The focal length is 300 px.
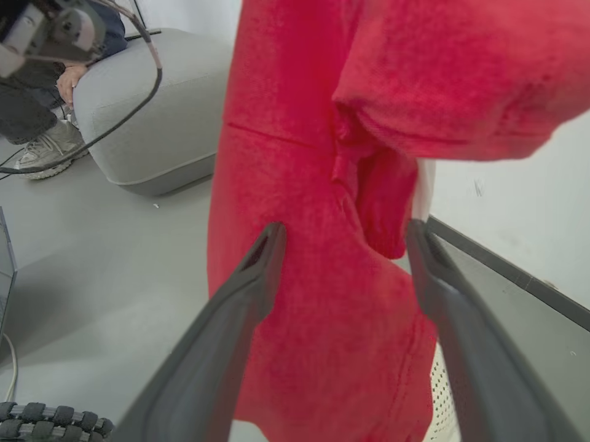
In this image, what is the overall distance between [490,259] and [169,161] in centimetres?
85.8

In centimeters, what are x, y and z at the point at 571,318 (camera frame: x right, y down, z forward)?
(52.1, 18.5, 50.9)

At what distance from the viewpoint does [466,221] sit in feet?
2.17

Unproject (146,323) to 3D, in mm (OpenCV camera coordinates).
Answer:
(-284, 199, 616)

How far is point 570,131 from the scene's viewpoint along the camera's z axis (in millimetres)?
405

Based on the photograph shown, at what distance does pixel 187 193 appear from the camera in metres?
1.01

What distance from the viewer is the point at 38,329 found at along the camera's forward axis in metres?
0.66

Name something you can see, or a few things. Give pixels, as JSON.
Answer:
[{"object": "rounded grey cushion", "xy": [163, 123]}]

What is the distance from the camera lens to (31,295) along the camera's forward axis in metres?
0.73

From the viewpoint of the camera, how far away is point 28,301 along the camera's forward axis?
71.6 centimetres

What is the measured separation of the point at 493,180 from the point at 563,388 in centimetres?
39.3

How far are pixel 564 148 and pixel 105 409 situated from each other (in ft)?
2.73

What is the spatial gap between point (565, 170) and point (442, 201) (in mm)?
284

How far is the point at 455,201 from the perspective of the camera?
2.205 feet

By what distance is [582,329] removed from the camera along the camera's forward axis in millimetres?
496
